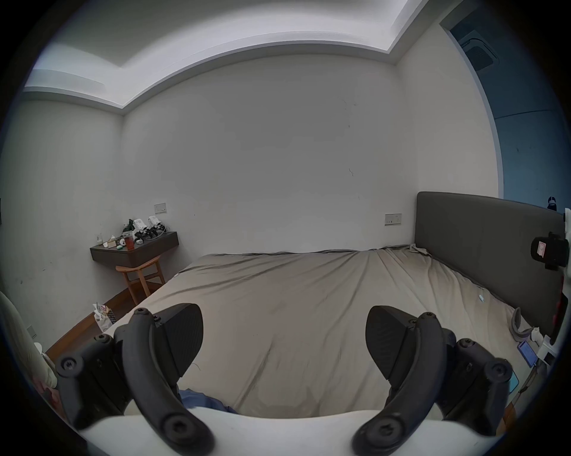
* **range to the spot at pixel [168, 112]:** 118.0 cm
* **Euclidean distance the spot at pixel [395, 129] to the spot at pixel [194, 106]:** 184.8 cm
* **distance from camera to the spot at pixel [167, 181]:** 134.2 cm
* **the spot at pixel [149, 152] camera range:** 128.2 cm
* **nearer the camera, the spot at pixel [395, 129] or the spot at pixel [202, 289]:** The spot at pixel [202, 289]
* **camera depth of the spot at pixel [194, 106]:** 116.8 cm
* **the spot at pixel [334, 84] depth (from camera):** 106.7 cm
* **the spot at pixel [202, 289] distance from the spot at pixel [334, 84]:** 185.8 cm
